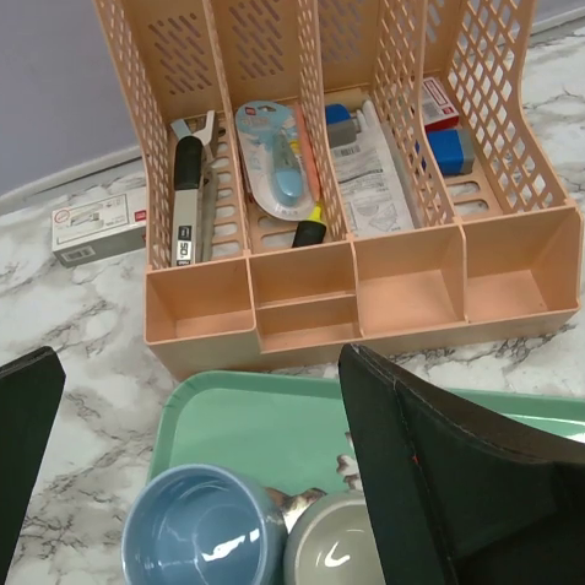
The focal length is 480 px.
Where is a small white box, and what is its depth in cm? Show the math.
Position in the image: (104, 228)
Opposite edges: (94, 201), (108, 257)
Span in the image = √((108 - 94)² + (257 - 201)²) = 58 px
Actual span ≈ 6.0 cm
Distance = focal length · actual span / span in the image = 480 · 6.0 / 58 = 49.7 cm
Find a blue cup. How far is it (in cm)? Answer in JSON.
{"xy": [202, 526], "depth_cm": 36.3}
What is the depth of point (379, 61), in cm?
48.8
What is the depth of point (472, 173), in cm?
47.2
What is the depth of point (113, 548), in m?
0.371
